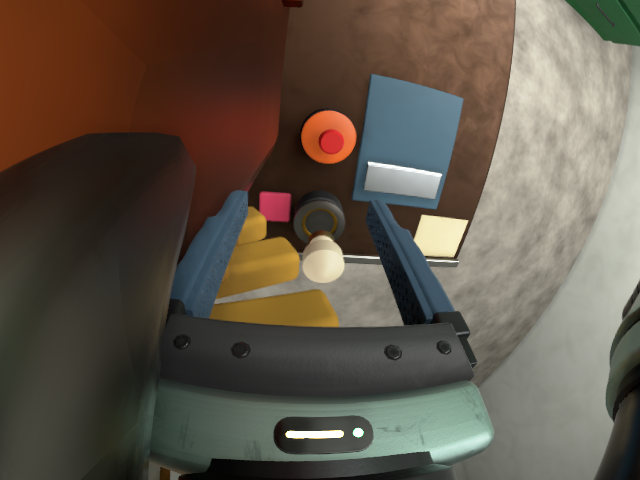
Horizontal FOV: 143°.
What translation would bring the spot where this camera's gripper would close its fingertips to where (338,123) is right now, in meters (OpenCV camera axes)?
(0.042, -0.194, 0.277)

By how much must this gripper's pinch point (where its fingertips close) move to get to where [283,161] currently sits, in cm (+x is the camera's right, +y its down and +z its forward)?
(-6.9, -14.4, 35.6)

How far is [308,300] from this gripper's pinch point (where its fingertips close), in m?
0.094

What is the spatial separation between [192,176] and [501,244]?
2190mm

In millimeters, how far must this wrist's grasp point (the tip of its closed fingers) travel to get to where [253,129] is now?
109

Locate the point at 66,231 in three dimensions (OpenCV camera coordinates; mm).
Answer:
(-31, -1, 20)

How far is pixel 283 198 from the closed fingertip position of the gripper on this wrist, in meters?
0.400

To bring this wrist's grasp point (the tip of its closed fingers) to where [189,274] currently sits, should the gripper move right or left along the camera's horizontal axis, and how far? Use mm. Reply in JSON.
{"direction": "left", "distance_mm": 41}

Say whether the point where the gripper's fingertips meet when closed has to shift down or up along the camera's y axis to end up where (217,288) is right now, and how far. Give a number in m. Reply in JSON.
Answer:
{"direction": "down", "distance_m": 0.043}

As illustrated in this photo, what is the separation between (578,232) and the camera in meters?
1.688

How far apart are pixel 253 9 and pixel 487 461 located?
511.7 cm

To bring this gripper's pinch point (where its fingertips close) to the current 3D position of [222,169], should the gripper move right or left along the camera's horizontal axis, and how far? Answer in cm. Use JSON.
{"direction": "left", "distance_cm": 5.1}

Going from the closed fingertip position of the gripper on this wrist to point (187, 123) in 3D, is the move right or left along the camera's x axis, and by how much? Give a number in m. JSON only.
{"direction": "left", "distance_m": 0.045}

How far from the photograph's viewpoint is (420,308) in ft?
0.287

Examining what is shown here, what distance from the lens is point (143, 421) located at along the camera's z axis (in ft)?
0.080

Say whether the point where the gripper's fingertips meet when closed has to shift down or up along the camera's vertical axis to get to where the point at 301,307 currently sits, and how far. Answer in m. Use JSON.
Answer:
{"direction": "down", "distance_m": 0.080}

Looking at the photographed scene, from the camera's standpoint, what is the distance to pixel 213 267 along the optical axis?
0.098m

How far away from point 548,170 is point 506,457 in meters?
3.902

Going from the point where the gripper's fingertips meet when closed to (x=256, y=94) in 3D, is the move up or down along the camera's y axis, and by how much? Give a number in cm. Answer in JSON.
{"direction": "up", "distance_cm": 11.2}

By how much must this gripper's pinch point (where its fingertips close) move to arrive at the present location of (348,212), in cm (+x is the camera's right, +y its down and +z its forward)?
(7.4, -4.2, 42.6)
